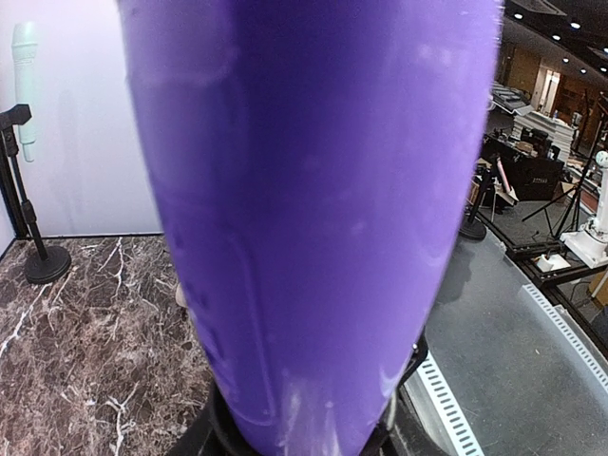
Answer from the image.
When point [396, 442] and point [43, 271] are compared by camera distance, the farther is point [43, 271].
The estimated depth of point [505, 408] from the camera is 369mm.
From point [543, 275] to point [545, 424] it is 407mm.
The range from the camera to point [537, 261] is 690mm.
